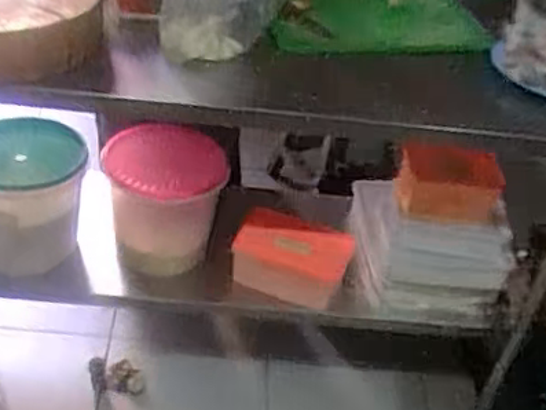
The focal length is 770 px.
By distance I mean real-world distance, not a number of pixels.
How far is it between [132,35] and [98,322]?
0.802 meters

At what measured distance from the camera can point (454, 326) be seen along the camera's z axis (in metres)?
1.701

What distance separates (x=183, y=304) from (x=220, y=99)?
0.535 meters

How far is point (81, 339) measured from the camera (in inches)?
72.96

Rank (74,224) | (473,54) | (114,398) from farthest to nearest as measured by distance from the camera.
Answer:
(114,398) → (74,224) → (473,54)

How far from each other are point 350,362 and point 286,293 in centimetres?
32.8

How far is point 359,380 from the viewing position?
6.079 ft

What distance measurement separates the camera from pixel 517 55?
1441 millimetres

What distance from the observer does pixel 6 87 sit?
117.5 cm

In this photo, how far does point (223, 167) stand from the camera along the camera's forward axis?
1.456 metres

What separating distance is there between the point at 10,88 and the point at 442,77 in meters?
0.759

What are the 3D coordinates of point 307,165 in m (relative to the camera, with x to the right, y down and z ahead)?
(0.087, -0.099, 1.940)

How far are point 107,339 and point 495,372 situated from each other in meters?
0.907

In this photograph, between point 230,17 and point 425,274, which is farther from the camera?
point 425,274

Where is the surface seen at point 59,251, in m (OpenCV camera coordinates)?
(-0.433, 0.094, 1.547)

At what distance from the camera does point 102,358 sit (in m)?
1.823

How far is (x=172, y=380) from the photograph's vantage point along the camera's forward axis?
5.928 ft

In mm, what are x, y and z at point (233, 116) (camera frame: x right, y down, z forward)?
(-66, -147, 1272)

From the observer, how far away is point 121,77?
1.280 meters

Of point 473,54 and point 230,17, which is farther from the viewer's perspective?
point 473,54

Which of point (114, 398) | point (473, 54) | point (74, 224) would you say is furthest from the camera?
point (114, 398)

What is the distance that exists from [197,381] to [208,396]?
4.6cm

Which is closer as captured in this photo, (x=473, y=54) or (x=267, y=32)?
(x=267, y=32)
